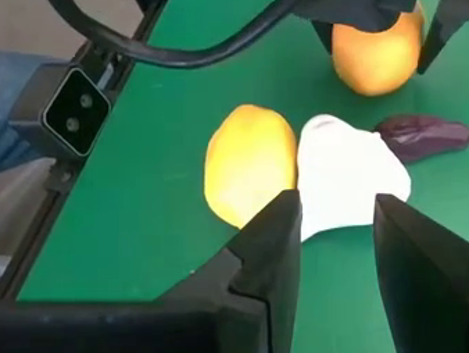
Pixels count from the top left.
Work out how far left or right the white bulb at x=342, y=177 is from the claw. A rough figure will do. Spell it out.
One centimetre right
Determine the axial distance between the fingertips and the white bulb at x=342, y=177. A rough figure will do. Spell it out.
Nine centimetres
